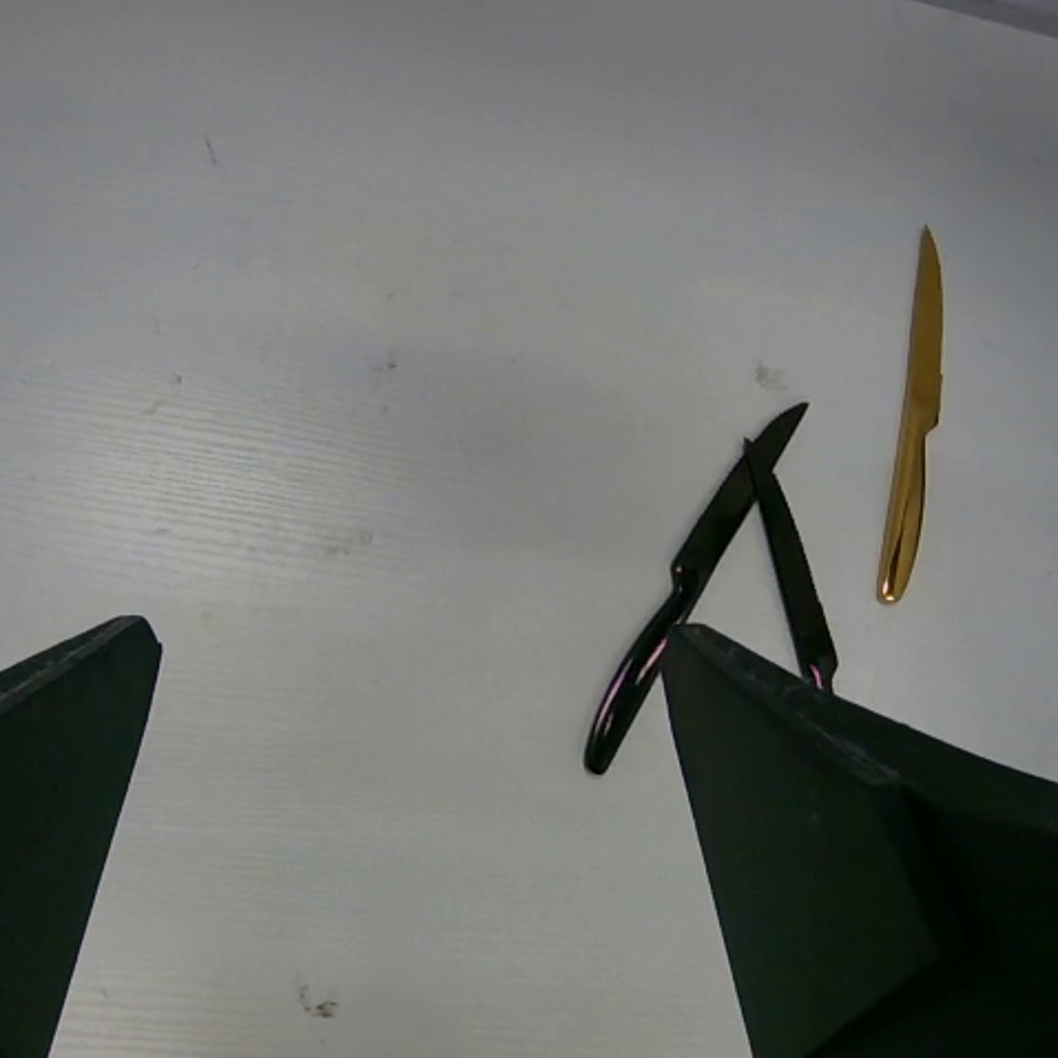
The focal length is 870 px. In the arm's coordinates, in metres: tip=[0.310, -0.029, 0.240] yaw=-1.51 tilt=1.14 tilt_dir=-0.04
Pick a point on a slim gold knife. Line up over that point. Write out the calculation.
Slim gold knife: at (913, 419)
Spot straight below the gripper: (312, 705)
Gap right in the image ≈ 0.301 m
Gap up in the image ≈ 0.152 m
Image right, in the arm's axes = (cos(yaw), sin(yaw)) = (cos(-1.51), sin(-1.51)) = (0.061, -0.998)
Image up, in the arm's axes = (-sin(yaw), cos(yaw)) = (0.998, 0.061)
Move = gap right · image right + gap up · image up = 0.301 · (0.061, -0.998) + 0.152 · (0.998, 0.061) = (0.170, -0.291) m
Target = tip + move = (0.310, -0.029) + (0.170, -0.291) = (0.480, -0.320) m
Length of the move = √(0.170² + (-0.291)²) = 0.337 m
Lined up to begin with (within 0.02 m)? 0.337 ≥ 0.02, so no
